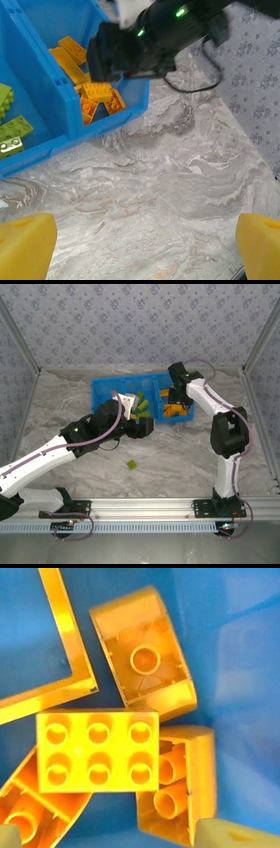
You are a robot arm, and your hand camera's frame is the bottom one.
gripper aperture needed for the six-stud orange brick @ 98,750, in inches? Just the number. 1.2
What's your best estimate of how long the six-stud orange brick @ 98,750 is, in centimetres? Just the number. 4.8
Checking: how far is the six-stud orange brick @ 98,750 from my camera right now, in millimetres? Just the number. 144
